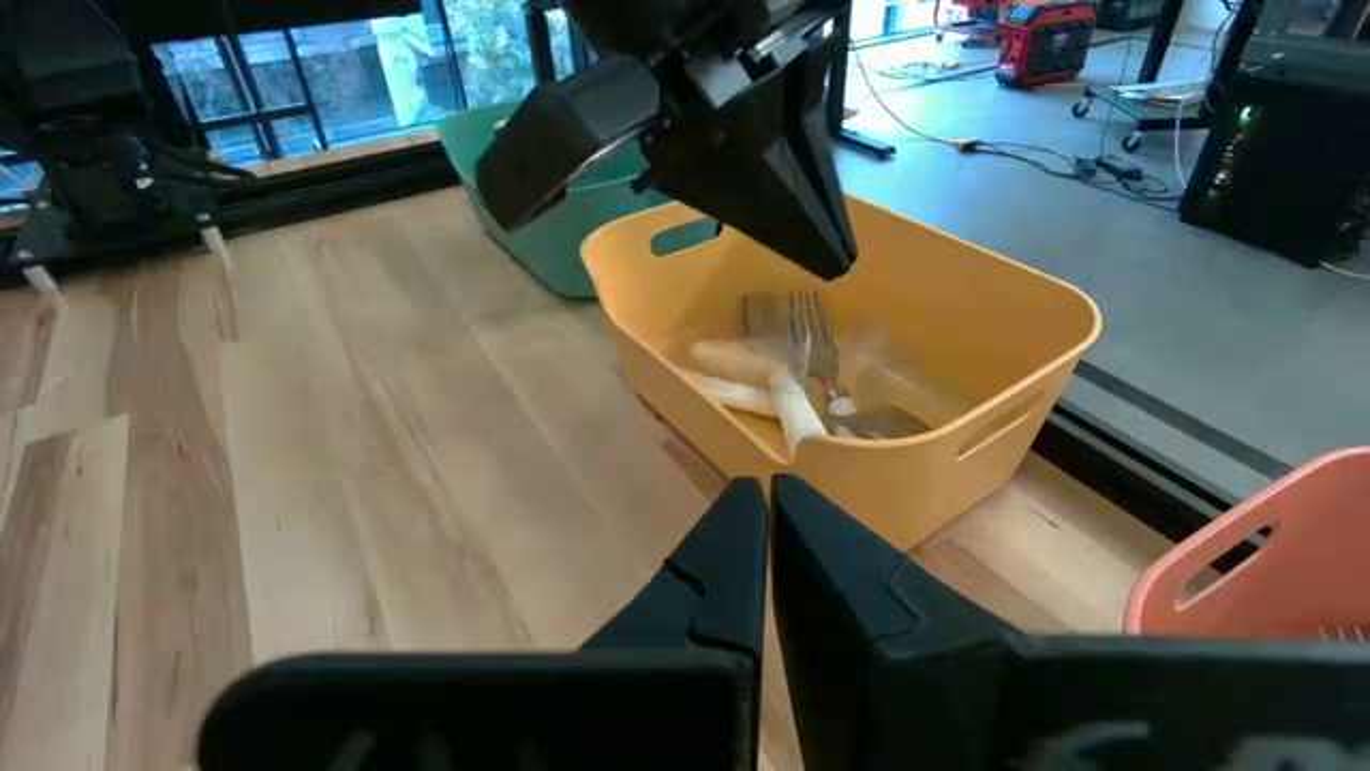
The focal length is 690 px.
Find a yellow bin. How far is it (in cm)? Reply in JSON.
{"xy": [992, 322], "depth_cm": 30.5}
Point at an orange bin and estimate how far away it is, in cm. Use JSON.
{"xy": [1287, 596], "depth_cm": 21.5}
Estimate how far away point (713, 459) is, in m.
0.301
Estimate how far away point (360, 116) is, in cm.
312.6
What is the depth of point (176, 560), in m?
0.284
